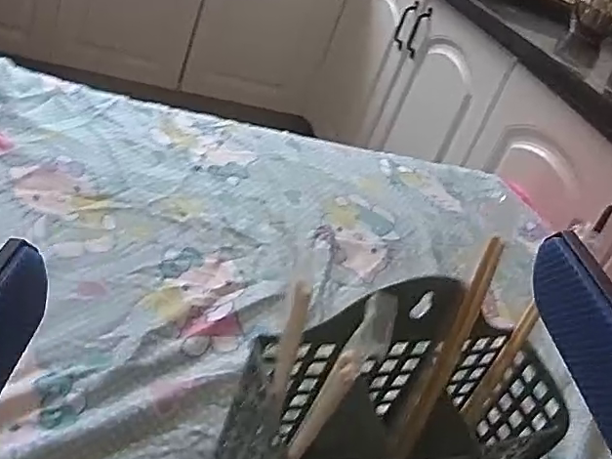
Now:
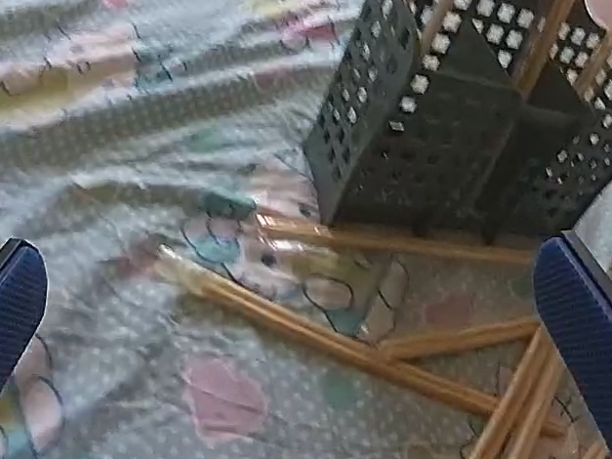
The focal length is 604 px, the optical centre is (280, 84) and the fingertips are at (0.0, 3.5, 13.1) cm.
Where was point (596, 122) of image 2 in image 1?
[489, 452]
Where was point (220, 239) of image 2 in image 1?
out of view
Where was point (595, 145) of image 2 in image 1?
out of view
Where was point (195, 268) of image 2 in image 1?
out of view
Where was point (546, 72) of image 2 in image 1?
[432, 416]
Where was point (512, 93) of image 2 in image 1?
out of view
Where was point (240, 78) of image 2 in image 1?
[139, 409]
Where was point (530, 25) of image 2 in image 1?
[420, 364]
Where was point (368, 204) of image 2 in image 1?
out of view
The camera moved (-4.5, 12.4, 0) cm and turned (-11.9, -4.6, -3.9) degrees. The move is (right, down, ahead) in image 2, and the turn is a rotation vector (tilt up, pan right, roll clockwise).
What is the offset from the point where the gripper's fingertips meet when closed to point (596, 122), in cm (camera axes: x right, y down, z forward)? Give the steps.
In image 1: (489, 452)
Lens distortion: too large to triangulate
Depth by eye ≈ 28.4 cm
Right of the camera ≈ 16.5 cm
Down from the camera ≈ 2.0 cm
Offset = (right, down, depth) - fingertips = (16.5, 2.0, 28.4) - (0.0, 3.5, 13.1) = (16.5, -1.5, 15.3) cm
Between the fingers? no
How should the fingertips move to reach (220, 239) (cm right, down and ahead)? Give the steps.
In image 1: out of view, so can't triangulate
Depth by eye ≈ 27.1 cm
Right of the camera ≈ -2.8 cm
Down from the camera ≈ 7.2 cm
Offset = (right, down, depth) - fingertips = (-2.8, 7.2, 27.1) - (0.0, 3.5, 13.1) = (-2.8, 3.7, 14.0) cm
Between the fingers? no
